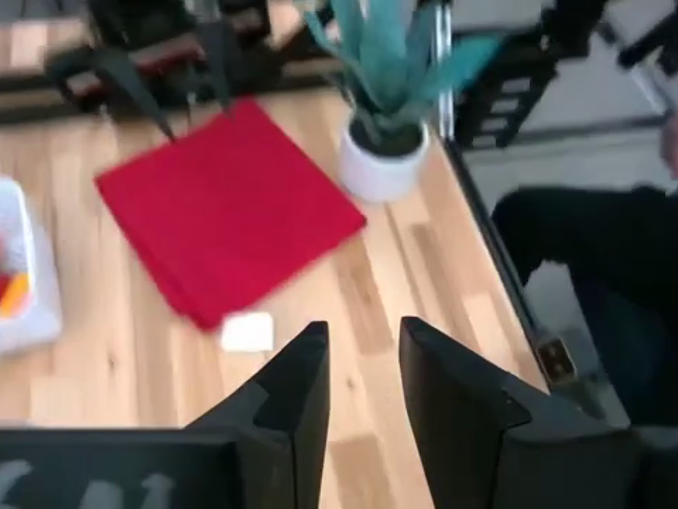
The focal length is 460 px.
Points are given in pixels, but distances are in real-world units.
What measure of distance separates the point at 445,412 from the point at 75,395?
0.443 meters

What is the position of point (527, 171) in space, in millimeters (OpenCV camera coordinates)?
(703, -309, 1739)

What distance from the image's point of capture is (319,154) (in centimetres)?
57.8

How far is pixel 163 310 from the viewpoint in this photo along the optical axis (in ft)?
1.517

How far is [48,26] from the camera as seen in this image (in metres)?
0.631

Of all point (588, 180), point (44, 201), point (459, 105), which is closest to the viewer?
point (44, 201)

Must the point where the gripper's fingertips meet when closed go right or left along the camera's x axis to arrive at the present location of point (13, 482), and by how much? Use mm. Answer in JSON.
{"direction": "left", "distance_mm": 32}

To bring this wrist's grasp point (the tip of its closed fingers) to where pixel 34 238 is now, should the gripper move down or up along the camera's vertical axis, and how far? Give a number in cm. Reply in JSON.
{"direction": "up", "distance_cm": 3.5}

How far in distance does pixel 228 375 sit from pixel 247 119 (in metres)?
0.320

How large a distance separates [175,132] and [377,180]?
0.866ft

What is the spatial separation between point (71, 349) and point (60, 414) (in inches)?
2.41

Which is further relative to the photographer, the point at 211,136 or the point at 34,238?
the point at 211,136

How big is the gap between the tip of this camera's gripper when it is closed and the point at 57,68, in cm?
37.6

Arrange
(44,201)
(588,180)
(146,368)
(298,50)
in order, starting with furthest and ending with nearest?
(588,180) > (298,50) > (44,201) > (146,368)

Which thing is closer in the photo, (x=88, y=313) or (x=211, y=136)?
(x=88, y=313)

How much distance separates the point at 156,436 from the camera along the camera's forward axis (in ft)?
0.114

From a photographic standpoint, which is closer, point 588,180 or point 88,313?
point 88,313

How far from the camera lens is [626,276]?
867mm

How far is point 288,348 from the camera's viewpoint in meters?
0.086

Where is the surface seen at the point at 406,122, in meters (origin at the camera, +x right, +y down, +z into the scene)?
(0.065, -0.128, 0.449)

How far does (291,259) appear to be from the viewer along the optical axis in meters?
0.497

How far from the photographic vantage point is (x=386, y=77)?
413 millimetres

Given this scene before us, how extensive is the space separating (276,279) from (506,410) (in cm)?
43.1

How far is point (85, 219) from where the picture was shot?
1.641 ft

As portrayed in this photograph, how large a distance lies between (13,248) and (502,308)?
0.531m

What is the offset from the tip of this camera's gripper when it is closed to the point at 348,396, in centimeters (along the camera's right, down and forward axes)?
(0.3, 11.8, 33.6)

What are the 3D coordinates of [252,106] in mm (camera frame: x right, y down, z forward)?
(-113, -190, 587)
